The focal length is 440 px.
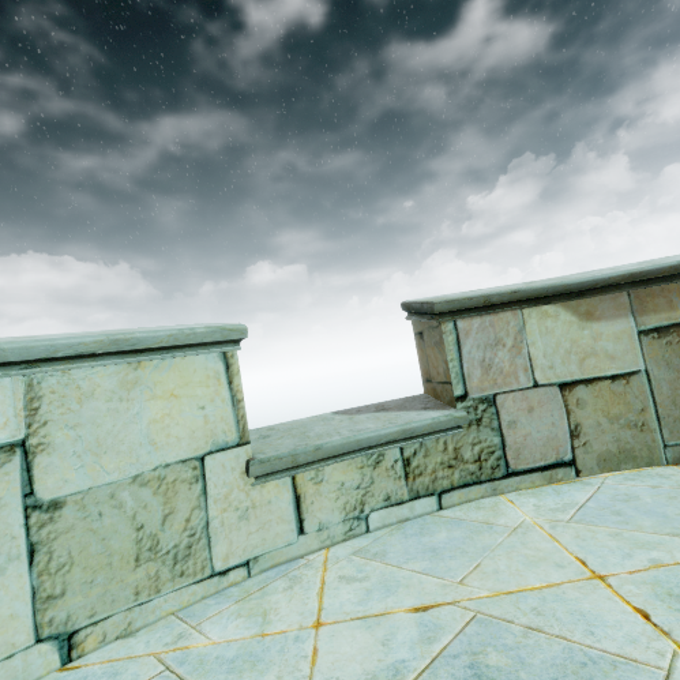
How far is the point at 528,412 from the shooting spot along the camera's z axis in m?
3.16

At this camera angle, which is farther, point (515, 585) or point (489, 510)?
point (489, 510)

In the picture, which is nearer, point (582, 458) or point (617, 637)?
point (617, 637)

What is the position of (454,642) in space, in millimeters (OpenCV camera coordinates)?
(431, 1134, 1655)

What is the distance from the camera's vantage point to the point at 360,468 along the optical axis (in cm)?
288

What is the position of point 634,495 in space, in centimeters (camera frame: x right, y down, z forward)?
(183, 97, 269)

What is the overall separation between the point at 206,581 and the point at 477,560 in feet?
4.67

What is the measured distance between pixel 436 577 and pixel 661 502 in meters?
1.47

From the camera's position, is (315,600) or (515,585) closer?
(515,585)

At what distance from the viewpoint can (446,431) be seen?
3.07 metres

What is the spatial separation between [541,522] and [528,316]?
56.0 inches

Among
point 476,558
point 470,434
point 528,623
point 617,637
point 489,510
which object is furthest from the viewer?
point 470,434

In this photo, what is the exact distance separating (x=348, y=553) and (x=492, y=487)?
1.18 metres

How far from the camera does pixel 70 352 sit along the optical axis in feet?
6.83

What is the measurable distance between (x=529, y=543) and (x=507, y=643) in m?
0.83

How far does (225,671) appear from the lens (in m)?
1.73

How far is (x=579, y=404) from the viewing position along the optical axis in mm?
3191

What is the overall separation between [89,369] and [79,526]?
0.72 meters

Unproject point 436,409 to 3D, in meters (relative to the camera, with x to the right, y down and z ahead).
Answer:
(0.71, 0.51, 3.18)

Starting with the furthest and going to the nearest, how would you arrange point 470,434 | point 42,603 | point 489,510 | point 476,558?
point 470,434
point 489,510
point 476,558
point 42,603

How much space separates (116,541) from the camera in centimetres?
214

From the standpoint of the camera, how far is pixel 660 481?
283 cm

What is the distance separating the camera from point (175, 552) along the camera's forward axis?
2.29 metres
